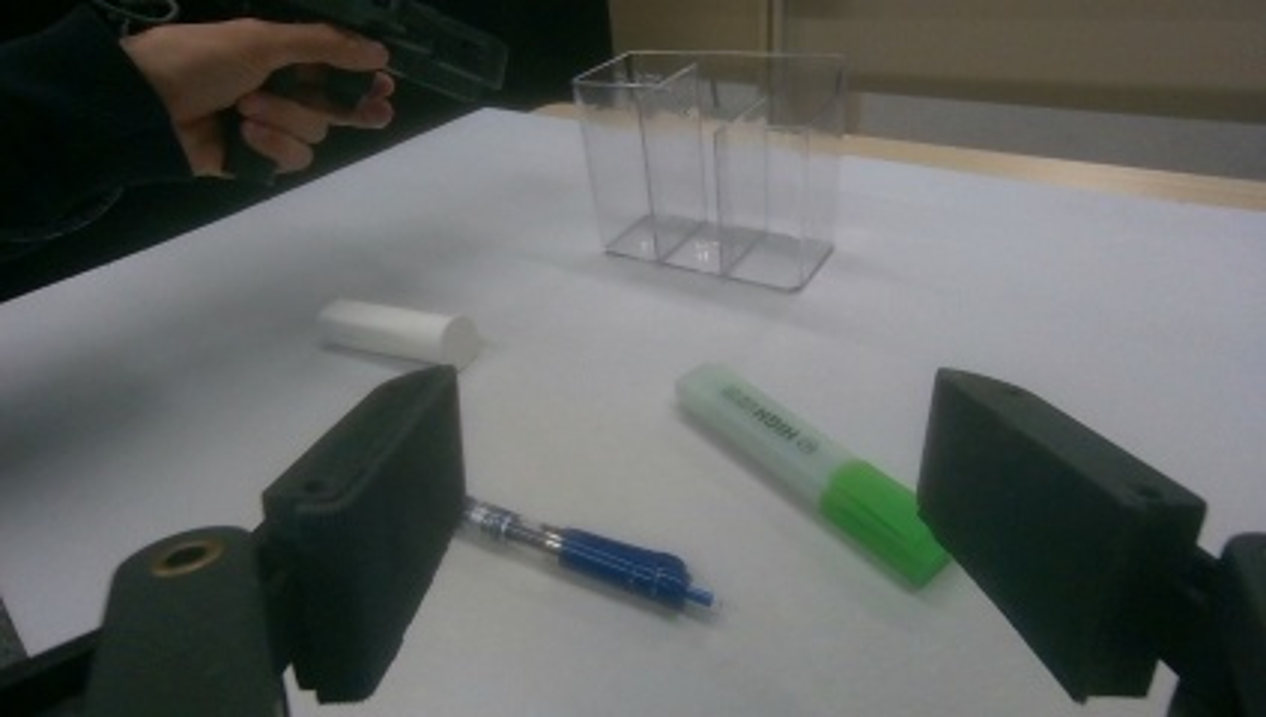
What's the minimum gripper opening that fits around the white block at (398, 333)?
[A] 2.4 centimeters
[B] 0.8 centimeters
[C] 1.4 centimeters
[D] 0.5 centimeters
A
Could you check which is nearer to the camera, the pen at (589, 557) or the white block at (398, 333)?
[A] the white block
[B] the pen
B
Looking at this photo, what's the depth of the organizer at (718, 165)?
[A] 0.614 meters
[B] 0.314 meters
B
